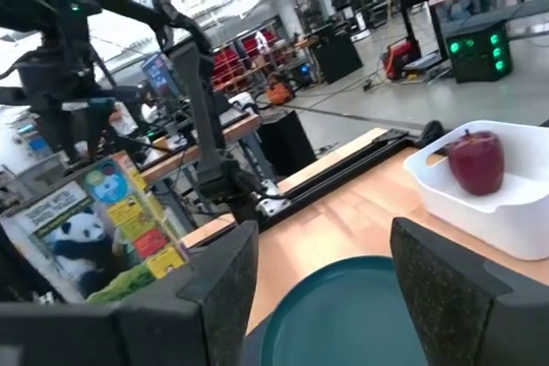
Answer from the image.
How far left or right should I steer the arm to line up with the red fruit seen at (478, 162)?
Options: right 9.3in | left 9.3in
right 9.3in
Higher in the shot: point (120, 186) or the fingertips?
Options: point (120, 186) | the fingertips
point (120, 186)
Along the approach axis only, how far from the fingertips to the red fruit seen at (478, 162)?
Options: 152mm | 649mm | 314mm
314mm
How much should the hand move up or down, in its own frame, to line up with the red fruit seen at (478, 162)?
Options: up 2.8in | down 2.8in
down 2.8in
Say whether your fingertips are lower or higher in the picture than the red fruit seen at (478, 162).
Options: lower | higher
lower
